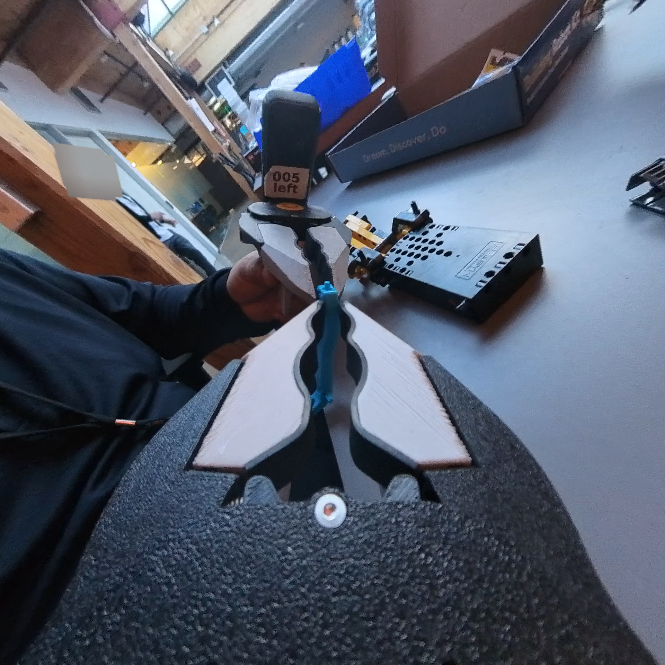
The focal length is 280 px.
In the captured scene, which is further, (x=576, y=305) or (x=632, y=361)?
(x=576, y=305)

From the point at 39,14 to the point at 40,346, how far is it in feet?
18.057

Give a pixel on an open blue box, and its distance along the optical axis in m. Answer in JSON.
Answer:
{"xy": [450, 136], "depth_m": 0.352}

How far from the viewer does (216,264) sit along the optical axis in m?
4.586

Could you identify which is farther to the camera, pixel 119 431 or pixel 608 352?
pixel 119 431

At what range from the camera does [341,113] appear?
68.0 centimetres

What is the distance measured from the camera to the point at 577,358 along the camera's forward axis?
0.438ft

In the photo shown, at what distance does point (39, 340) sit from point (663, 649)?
41.3 centimetres

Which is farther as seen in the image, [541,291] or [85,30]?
[85,30]

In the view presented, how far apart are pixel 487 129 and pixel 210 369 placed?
1186 millimetres

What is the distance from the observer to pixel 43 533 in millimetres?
185

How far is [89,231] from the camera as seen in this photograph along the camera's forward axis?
28.80 inches

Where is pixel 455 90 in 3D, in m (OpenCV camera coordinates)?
(0.221, -0.435, 0.501)

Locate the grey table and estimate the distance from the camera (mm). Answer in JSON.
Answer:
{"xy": [539, 360], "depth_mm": 143}

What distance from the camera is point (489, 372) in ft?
0.506

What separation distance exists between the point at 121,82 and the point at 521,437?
7132mm

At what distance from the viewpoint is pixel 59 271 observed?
33.5 cm

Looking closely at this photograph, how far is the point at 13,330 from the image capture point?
246 millimetres

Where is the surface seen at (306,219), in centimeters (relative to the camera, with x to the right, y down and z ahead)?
(-2.2, -9.7, 23.9)

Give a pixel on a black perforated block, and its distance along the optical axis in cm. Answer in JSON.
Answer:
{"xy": [464, 266], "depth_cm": 18.2}
